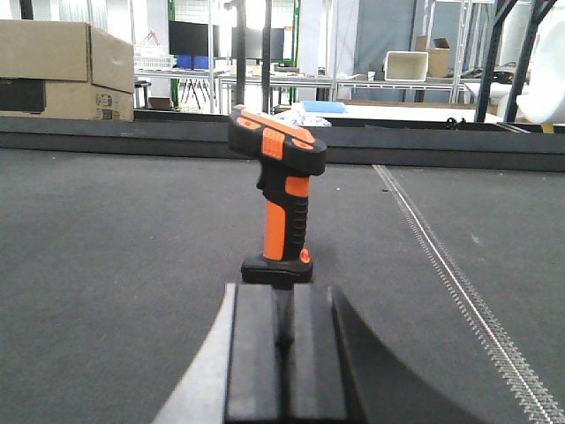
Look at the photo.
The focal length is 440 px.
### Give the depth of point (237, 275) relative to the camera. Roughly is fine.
It's roughly 20 in from the lens.

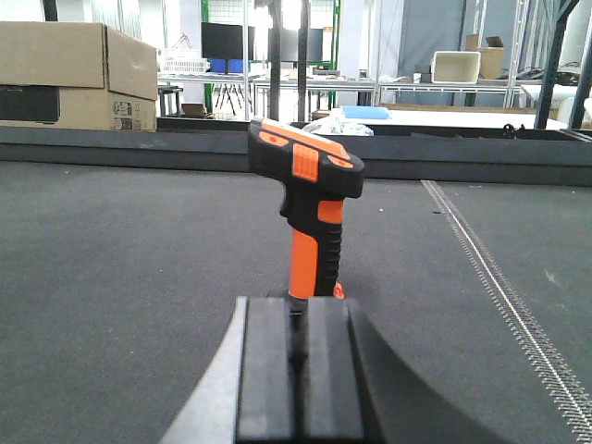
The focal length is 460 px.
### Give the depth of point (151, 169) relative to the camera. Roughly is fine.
It's roughly 39 in from the lens.

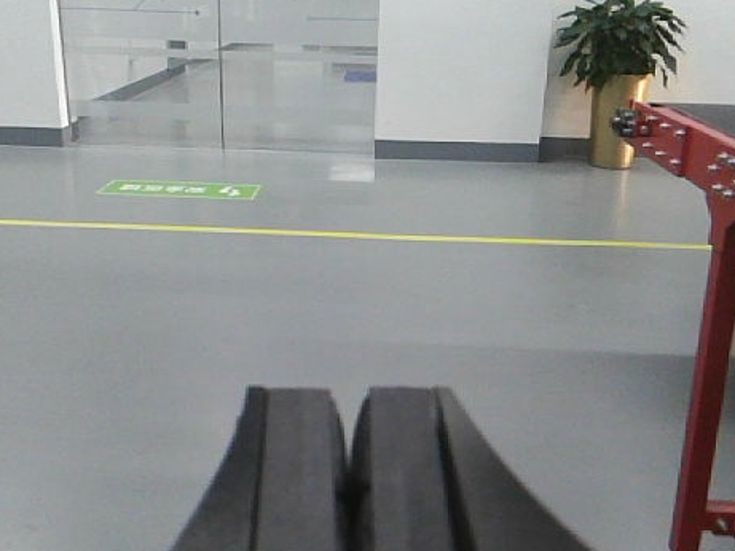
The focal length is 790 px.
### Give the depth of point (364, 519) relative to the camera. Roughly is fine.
It's roughly 4 in from the lens.

